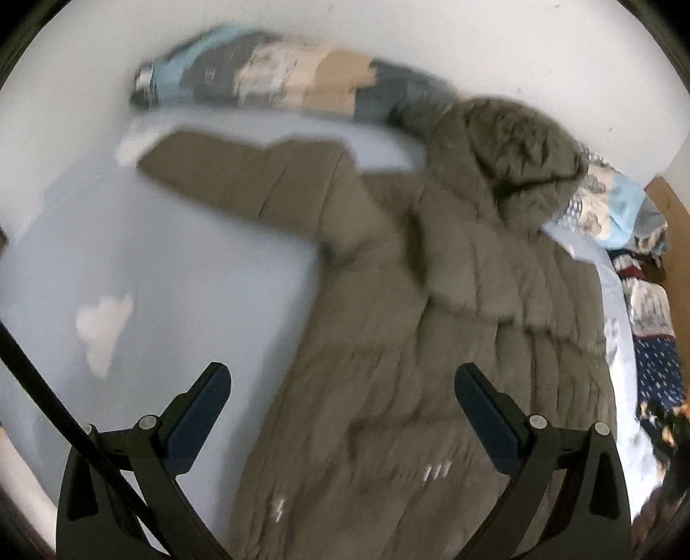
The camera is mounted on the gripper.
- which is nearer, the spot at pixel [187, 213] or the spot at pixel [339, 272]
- The spot at pixel [339, 272]
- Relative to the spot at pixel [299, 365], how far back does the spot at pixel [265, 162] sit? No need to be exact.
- Roughly 101 millimeters
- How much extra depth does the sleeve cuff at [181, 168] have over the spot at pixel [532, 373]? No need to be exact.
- Roughly 51 millimeters
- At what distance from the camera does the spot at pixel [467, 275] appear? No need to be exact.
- Roughly 254 millimeters
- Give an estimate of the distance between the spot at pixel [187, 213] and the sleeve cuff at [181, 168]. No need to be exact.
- Roughly 78 millimeters
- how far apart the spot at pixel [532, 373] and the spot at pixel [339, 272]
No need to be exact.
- Roughly 257 millimeters
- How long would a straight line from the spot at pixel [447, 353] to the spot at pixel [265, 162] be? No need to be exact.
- Roughly 305 millimeters
